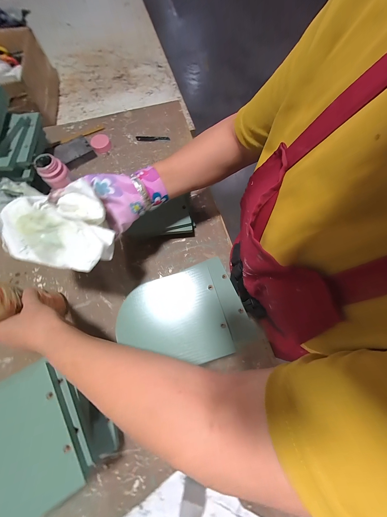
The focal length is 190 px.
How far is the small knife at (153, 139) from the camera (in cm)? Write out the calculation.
Opposite edges: (135, 138), (170, 139)
Physical span across the line of sight ≈ 9.9 cm
Span in pixels = √((170 - 135)² + (139 - 138)²) = 35 px
Distance from the camera = focal length · physical span / span in pixels = 190 · 9.9 / 35 = 53.7 cm
